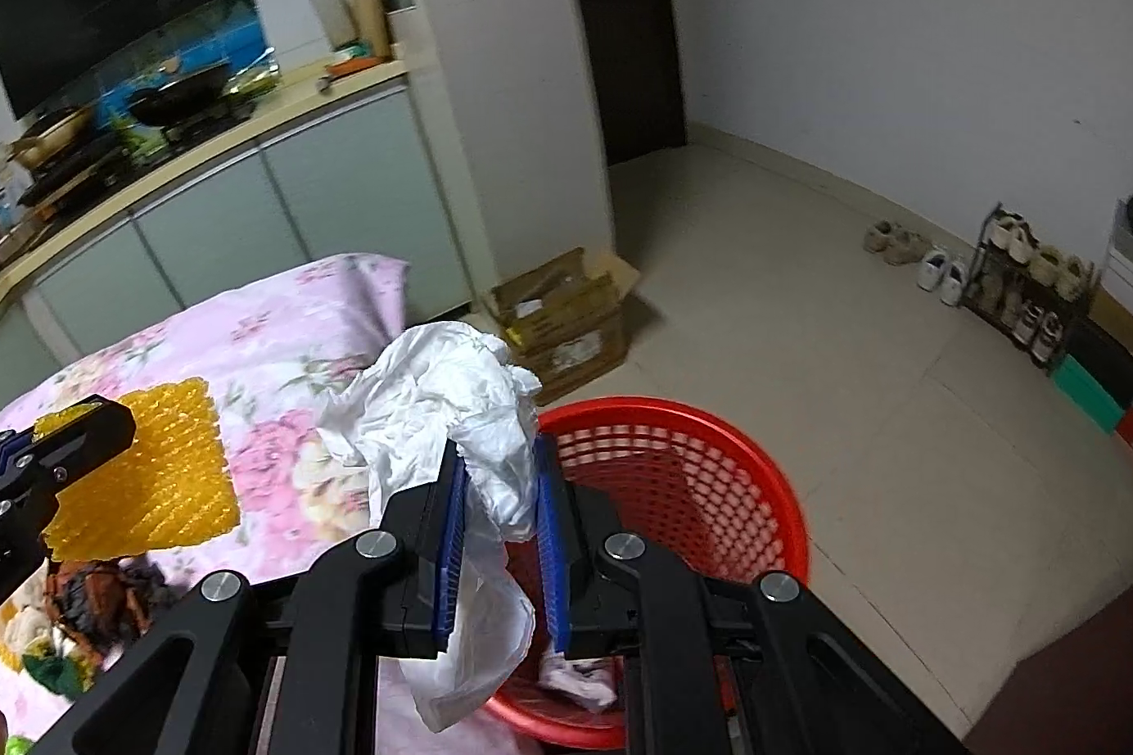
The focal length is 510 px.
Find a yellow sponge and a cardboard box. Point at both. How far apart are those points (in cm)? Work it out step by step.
Yellow sponge: at (166, 494), depth ≈ 13.8 cm
Cardboard box: at (557, 317), depth ≈ 108.7 cm
Gap in the image plane ≈ 25.0 cm
Depth gap = 108.7 - 13.8 = 94.9 cm
Distance = sqrt(gap in the image plane^2 + depth gap^2) = sqrt(25.0^2 + 94.9^2) = 98.1 cm
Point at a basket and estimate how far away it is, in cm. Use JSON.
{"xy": [684, 479], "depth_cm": 31.1}
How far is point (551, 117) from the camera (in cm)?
99.3
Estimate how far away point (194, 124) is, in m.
1.13
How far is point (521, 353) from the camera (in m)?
1.09
